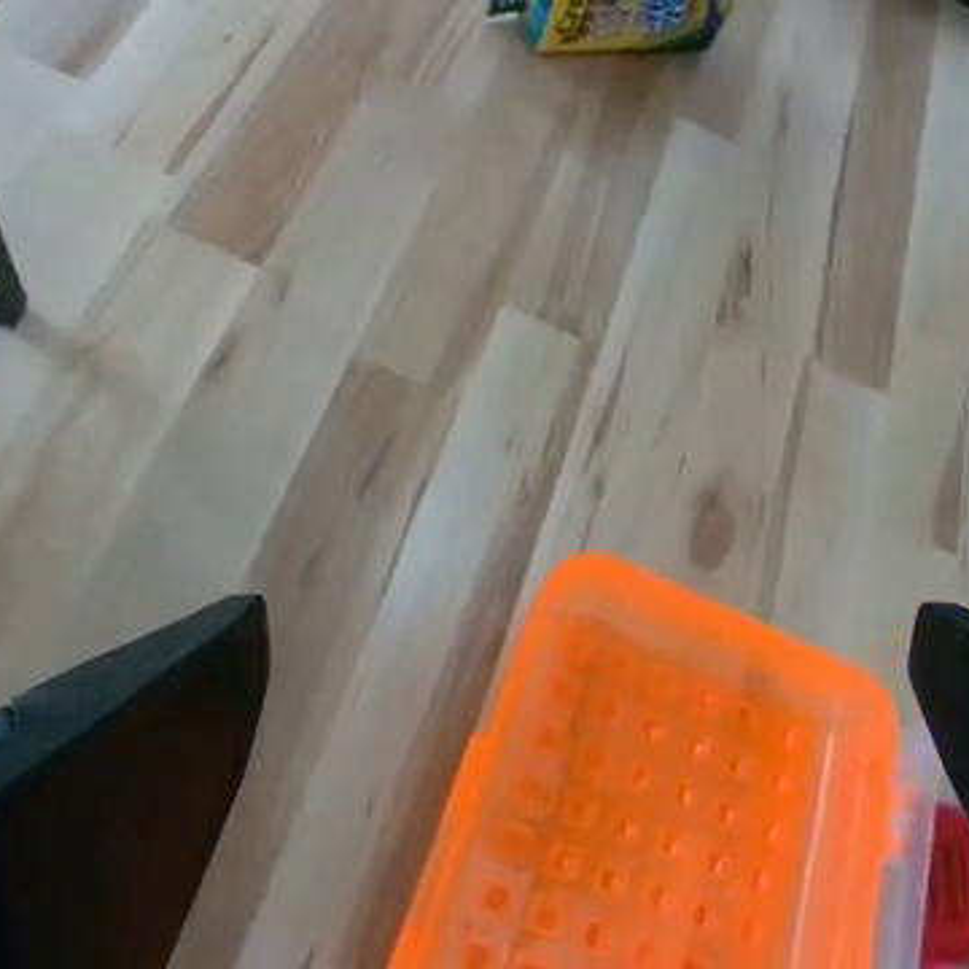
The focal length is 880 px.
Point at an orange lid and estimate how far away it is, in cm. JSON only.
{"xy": [666, 833], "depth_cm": 29.0}
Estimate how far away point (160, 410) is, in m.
0.290
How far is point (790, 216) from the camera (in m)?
0.414
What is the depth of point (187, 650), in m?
0.086
